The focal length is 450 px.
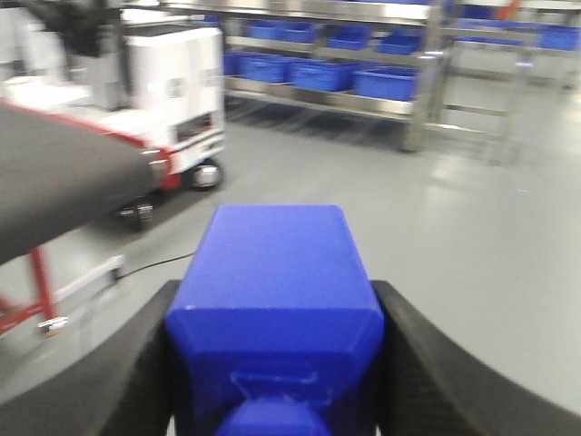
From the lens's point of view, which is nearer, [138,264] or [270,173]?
[138,264]

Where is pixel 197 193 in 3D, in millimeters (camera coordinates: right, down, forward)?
(-430, -30, 2321)

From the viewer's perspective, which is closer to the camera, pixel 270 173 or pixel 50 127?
pixel 50 127

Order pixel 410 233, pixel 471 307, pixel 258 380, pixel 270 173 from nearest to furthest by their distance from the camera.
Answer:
pixel 258 380
pixel 471 307
pixel 410 233
pixel 270 173

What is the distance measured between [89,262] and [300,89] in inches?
77.06

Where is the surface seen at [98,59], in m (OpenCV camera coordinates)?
(-0.703, -0.539, 1.744)

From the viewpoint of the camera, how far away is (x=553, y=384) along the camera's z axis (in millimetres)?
1335

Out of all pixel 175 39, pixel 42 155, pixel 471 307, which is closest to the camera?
pixel 42 155

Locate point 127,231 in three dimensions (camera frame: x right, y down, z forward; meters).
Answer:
(-0.668, 0.141, 1.965)

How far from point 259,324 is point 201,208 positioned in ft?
6.954

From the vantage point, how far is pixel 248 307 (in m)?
0.094

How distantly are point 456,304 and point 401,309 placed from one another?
5.600 feet

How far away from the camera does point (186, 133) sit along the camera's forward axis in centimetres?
212.2

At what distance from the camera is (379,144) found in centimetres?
314.2

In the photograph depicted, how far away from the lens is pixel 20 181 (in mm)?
658

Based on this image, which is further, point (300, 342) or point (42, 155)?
point (42, 155)

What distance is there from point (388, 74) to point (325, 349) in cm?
293.9

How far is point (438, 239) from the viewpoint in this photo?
204.9 cm

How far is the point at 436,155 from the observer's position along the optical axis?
2.974m

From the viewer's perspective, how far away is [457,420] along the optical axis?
0.065 metres

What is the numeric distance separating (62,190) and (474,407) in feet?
2.295

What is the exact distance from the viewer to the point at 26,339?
1.375 meters

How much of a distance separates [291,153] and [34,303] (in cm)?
193.8
